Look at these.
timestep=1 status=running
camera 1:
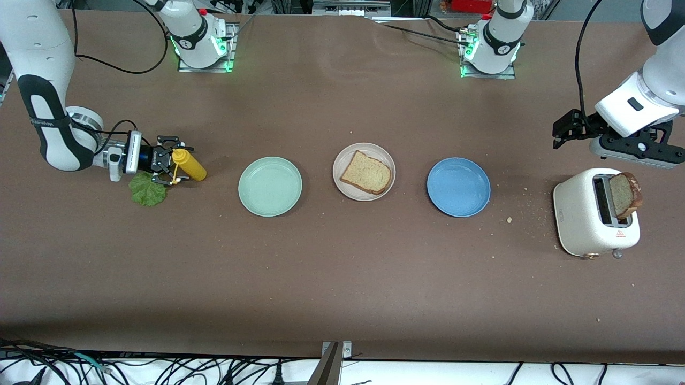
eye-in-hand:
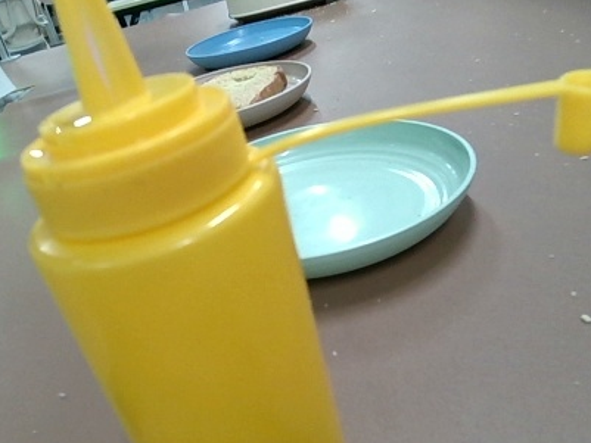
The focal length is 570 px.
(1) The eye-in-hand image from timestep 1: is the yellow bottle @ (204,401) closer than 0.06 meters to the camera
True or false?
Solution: false
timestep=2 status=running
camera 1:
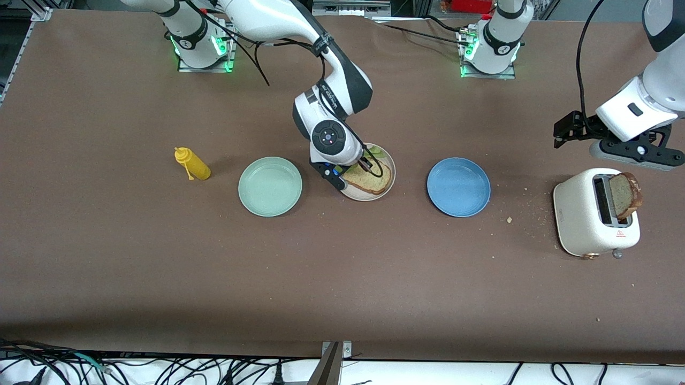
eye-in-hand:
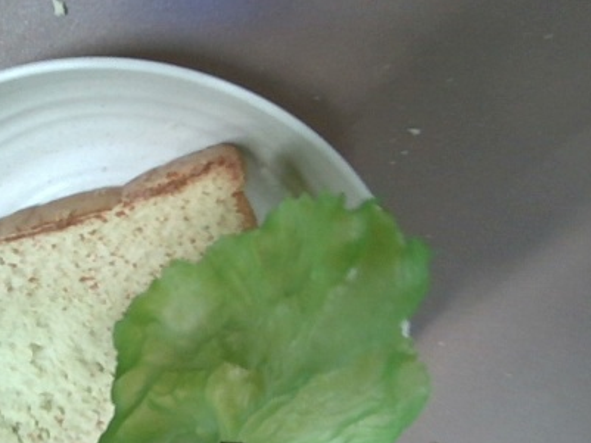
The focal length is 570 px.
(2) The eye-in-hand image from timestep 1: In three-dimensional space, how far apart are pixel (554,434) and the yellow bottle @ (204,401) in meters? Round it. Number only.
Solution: 0.15
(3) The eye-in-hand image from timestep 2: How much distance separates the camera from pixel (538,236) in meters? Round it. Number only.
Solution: 0.23
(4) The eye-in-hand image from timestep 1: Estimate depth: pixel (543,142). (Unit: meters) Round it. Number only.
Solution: 0.41
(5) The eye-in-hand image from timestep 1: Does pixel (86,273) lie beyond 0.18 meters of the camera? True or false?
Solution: false
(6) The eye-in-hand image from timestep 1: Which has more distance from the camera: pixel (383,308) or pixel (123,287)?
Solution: pixel (383,308)
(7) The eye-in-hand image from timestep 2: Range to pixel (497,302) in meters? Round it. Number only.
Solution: 0.24
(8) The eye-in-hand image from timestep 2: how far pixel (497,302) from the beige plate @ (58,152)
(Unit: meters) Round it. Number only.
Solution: 0.18
